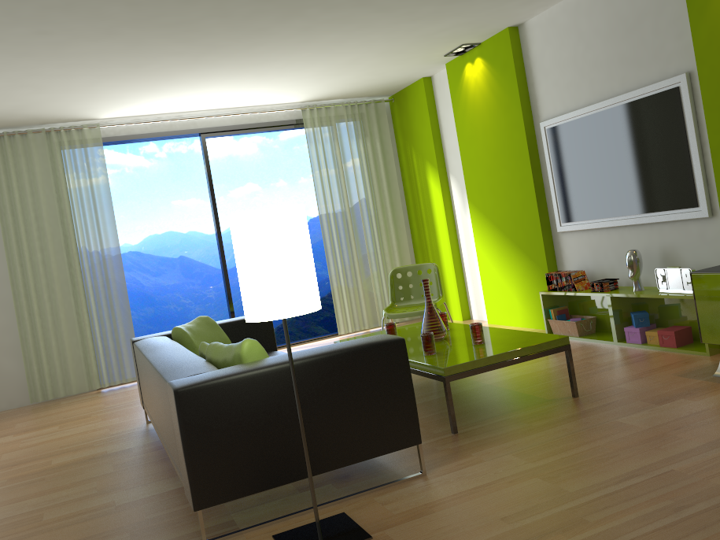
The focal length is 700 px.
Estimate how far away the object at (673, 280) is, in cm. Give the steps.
Edge pixels: (656, 280), (691, 280)
True size ≈ 23.1 cm
Apparent size = 691 − 656 = 35 px
Distance from the camera = focal length × true size / apparent size = 700 × 23.1 / 35 = 462.0 cm
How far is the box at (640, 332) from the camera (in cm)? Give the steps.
Edge pixels: (623, 329), (656, 326)
True size ≈ 23.1 cm
Apparent size = √((656 − 623)² + (329 − 326)²) = 33 px
Distance from the camera = focal length × true size / apparent size = 700 × 23.1 / 33 = 490.0 cm
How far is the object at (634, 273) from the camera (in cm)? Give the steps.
Edge pixels: (633, 249), (636, 291)
True size ≈ 30.4 cm
Apparent size = √((636 − 633)² + (291 − 249)²) = 42 px
Distance from the camera = focal length × true size / apparent size = 700 × 30.4 / 42 = 506.7 cm
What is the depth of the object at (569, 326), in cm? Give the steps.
Edge pixels: (550, 325), (596, 325)
True size ≈ 37.3 cm
Apparent size = 596 − 550 = 46 px
Distance from the camera = focal length × true size / apparent size = 700 × 37.3 / 46 = 567.6 cm
